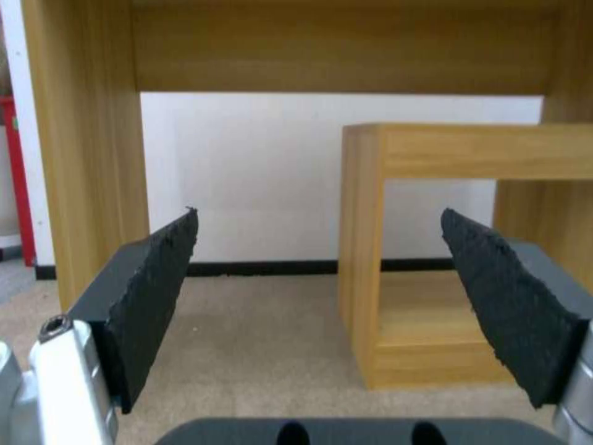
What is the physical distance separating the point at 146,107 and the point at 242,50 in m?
0.50

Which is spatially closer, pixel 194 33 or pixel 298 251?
pixel 194 33

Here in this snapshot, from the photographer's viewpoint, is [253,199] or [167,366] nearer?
[167,366]

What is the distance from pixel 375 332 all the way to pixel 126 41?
831 millimetres

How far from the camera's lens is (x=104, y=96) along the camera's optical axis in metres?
0.68

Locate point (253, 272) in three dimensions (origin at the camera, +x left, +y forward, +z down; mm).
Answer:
(168, 1204, 153)

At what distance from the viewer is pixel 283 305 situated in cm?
100.3

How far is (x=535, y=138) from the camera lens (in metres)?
0.62

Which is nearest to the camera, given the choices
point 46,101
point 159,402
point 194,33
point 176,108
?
point 46,101

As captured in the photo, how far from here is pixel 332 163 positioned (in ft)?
3.84

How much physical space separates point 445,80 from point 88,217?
960 millimetres

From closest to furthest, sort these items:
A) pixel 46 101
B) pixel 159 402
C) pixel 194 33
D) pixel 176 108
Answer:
pixel 46 101 → pixel 159 402 → pixel 194 33 → pixel 176 108

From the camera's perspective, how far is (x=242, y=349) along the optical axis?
80.6cm

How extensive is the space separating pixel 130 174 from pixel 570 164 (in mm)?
1057

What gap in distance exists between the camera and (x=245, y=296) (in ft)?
3.46

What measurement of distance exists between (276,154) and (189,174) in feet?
1.11

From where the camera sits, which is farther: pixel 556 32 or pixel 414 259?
pixel 414 259

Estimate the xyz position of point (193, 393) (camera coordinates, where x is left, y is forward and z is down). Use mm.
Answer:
(231, 671, 292)

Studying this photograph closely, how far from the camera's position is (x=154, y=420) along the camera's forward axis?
0.60 m

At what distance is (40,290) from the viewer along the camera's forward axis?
1.10m

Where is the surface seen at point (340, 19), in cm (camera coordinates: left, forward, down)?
(-12.5, 81.6, -42.0)

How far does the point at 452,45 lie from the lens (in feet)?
2.76

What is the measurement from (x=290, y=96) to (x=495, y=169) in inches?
28.65
